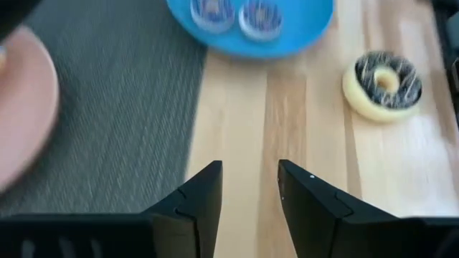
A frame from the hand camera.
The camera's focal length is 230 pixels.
How far sideways must you move the gripper to be aligned with the white donut at 381,82? Reply in plain English.
Answer: 144mm to the right to line up with the white donut at 381,82.
In 3D, how far are the fingertips from the blue plate at 306,13? Tell me briefly.
Answer: About 238mm from the blue plate at 306,13.
how far should the hand go to the side and up or down to be in front of the blue-iced donut at 212,11
Tell me briefly.
Answer: The offset is 30mm to the left and 90mm up.
How far in front of the tool tip does the blue-iced donut at 212,11 sit along the tool axis, ignoring sideways offset? Tell me briefly.
Answer: Close to 172mm.
Would the hand remain short of the white donut at 381,82 following a 300mm forward move along its axis? (yes/no)
Answer: No.
Vertically, in the tool's frame, how far is it from the tool tip's line to the white donut at 381,82? Tell me briefly.
Answer: Should be 22mm up.
